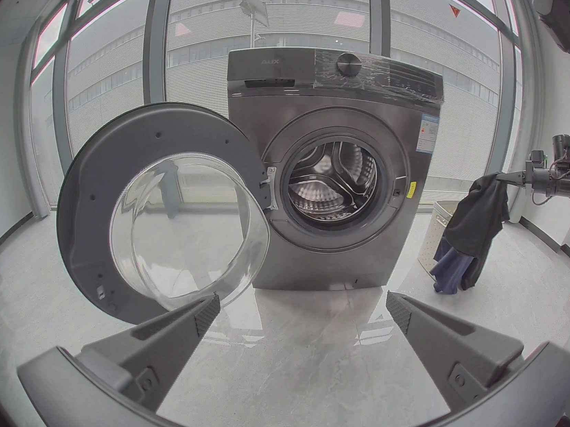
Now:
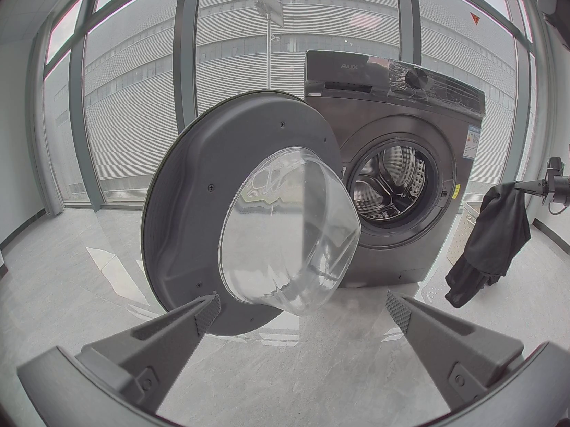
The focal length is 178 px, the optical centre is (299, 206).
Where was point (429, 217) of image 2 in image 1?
[381, 219]
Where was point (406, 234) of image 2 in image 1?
[359, 236]
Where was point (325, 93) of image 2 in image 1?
[246, 91]
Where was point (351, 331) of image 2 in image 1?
[298, 336]
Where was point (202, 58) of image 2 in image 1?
[172, 61]
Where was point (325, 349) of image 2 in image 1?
[268, 352]
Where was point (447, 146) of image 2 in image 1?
[395, 139]
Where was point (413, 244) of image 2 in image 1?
[366, 247]
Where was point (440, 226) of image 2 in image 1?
[396, 227]
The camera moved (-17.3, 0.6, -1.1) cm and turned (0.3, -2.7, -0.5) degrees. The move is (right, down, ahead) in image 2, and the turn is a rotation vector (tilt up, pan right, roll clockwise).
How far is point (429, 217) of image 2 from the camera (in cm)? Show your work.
In image 1: (381, 219)
Lens distortion: too large to triangulate
Depth ~ 55.9 cm
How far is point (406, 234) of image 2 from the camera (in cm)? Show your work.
In image 1: (359, 236)
Lens distortion: too large to triangulate
Depth ~ 59.4 cm
